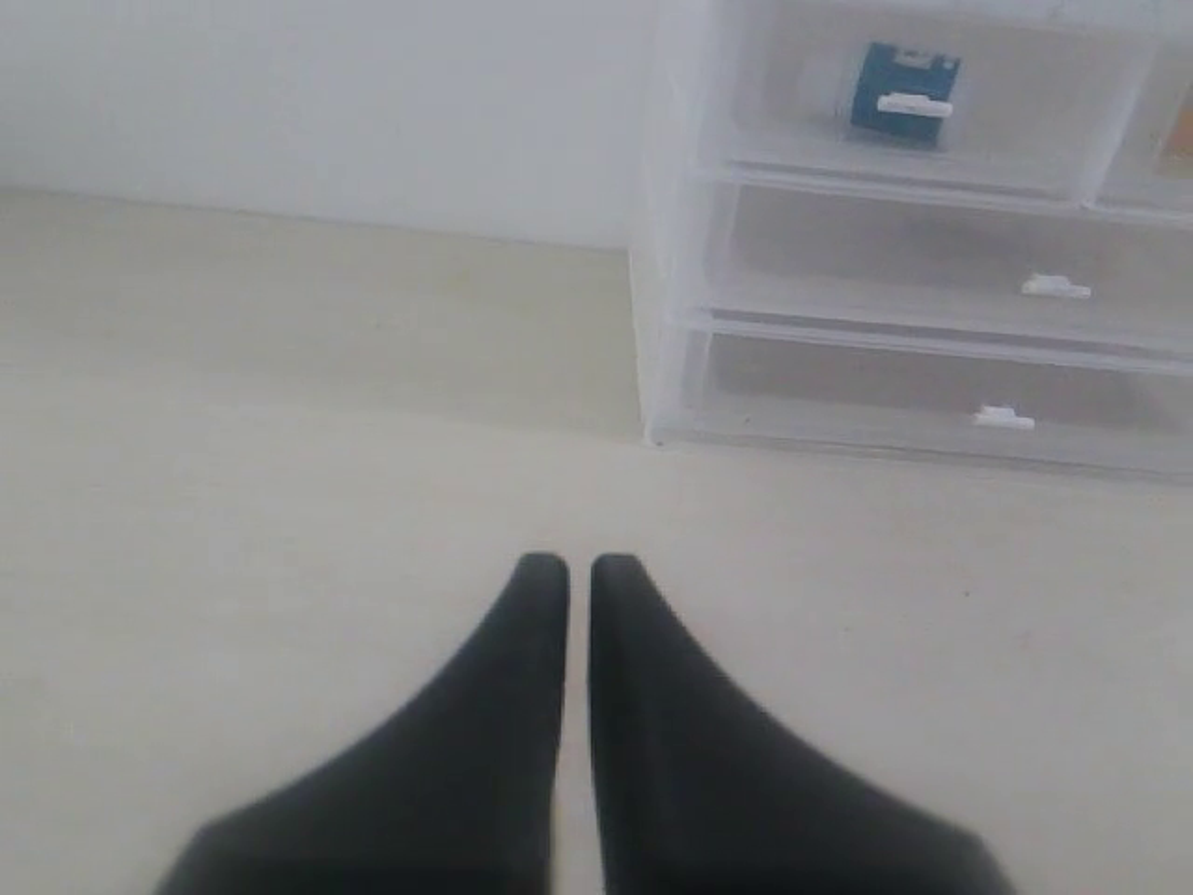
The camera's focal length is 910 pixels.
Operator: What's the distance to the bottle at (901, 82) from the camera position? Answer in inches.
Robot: 15.6
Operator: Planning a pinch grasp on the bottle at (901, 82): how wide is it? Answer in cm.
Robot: 4.1
